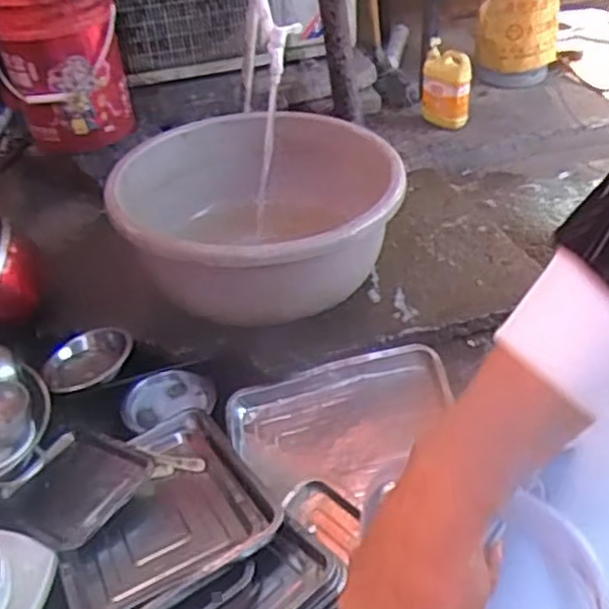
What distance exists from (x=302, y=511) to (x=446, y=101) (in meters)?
1.604

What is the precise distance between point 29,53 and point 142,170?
1.849 feet

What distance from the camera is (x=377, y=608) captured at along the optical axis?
1.227 feet

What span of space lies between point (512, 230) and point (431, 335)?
1.944 ft

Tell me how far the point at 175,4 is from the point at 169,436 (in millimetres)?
1582

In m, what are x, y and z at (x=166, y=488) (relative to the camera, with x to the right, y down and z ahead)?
(-0.221, 0.296, 1.192)

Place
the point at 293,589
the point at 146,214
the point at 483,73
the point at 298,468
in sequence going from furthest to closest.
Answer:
the point at 483,73, the point at 146,214, the point at 298,468, the point at 293,589

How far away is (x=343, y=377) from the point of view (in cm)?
135.5

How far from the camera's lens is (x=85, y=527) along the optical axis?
1.134 meters

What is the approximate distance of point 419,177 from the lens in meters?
1.961

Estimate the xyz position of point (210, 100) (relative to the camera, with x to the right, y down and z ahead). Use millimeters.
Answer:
(-309, -668, 2380)

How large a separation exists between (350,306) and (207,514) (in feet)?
1.674

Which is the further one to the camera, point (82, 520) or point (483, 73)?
point (483, 73)

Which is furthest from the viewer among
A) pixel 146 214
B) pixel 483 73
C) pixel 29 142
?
pixel 483 73

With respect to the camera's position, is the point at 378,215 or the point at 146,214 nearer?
the point at 378,215

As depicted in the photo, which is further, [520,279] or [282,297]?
[520,279]

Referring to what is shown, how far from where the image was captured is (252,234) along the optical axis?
178.3 centimetres

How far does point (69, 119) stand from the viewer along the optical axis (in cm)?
199.9

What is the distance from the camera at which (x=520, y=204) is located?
2.015 m

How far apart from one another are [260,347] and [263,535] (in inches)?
18.29

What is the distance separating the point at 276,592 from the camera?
99.9 centimetres

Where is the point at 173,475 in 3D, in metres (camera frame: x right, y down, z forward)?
(-0.214, 0.279, 1.213)

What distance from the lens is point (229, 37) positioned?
243.8cm
